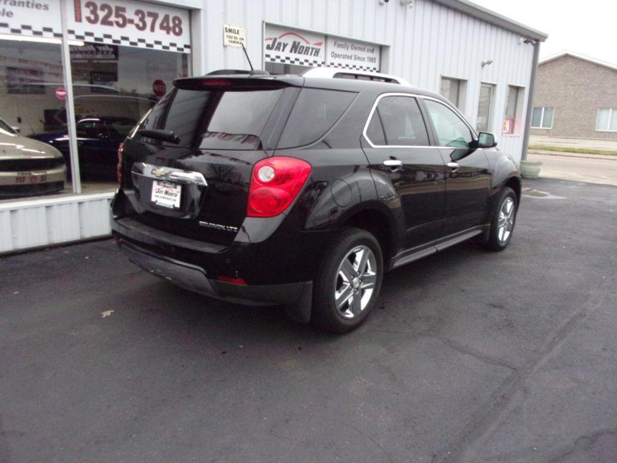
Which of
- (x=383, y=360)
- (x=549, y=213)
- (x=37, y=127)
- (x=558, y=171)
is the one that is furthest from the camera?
(x=558, y=171)

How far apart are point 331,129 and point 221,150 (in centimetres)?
79

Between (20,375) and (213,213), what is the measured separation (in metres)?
1.53

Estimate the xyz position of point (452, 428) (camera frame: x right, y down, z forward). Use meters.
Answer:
(0.77, 1.05, 2.75)

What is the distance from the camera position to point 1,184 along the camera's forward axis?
5426 mm

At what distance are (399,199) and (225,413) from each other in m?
2.08

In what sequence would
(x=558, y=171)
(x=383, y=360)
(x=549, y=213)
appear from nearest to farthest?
1. (x=383, y=360)
2. (x=549, y=213)
3. (x=558, y=171)

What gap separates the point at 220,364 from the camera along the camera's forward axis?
3.34 meters

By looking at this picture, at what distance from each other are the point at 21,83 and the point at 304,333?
176 inches

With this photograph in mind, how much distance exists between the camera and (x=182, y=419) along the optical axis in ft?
9.04

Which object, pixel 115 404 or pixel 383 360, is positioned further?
pixel 383 360

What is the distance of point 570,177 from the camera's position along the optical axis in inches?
610

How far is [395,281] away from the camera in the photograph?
199 inches

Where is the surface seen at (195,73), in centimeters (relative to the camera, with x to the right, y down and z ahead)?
(-156, -217, 703)

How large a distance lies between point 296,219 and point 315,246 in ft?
0.85

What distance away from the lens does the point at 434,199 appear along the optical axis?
4.48 metres

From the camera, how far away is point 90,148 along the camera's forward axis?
6.34 meters

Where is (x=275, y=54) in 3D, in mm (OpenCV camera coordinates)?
(-511, -2763, 7992)

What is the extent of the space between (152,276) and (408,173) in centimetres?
258

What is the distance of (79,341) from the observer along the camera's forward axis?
3.60 meters

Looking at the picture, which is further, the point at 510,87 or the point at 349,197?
the point at 510,87

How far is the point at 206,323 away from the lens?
154 inches
